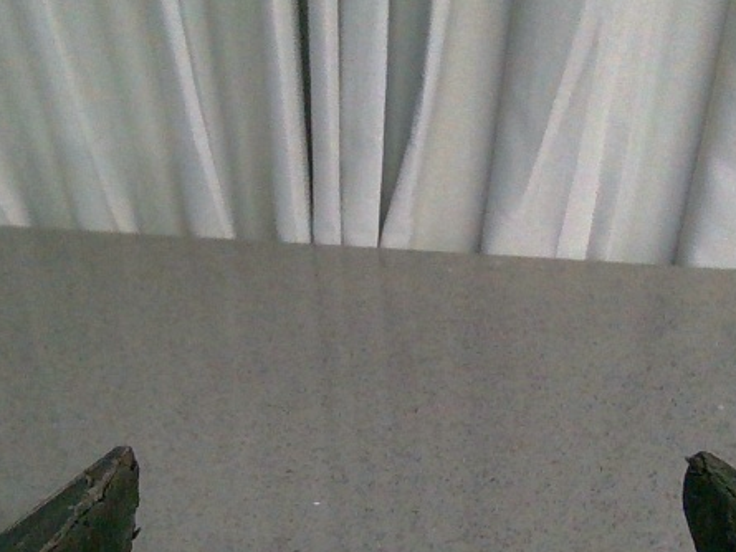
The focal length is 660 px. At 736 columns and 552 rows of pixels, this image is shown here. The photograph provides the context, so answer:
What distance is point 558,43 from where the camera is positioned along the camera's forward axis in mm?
534

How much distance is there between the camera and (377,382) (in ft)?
1.609

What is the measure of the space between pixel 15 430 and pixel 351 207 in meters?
0.365

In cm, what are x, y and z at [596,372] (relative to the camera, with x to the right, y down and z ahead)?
(17.2, 7.3, 49.5)

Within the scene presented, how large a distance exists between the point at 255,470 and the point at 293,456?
26mm

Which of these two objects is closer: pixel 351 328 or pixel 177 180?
pixel 351 328

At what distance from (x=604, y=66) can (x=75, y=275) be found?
525 mm

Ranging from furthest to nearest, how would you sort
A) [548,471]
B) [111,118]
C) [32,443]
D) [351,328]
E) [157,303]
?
[111,118]
[157,303]
[351,328]
[32,443]
[548,471]

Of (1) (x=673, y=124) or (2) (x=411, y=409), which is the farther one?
(1) (x=673, y=124)

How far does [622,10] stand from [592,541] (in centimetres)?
39.2

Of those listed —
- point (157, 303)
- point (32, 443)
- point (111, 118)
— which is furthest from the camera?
point (111, 118)

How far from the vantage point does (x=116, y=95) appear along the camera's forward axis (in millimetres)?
693

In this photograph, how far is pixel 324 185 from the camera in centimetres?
66.3

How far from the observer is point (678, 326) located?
0.549 m

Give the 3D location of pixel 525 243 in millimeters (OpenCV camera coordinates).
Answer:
(153, -31, 647)

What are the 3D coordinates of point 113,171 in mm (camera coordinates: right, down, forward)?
(-281, -115, 729)

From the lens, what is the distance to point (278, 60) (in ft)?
1.973

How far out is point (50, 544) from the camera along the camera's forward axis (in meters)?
0.073

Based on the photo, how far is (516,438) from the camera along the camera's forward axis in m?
0.432

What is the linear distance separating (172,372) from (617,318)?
0.372 metres

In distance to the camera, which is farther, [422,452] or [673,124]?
[673,124]

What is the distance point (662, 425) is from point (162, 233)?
1.850 ft

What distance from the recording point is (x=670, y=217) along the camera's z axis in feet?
2.071
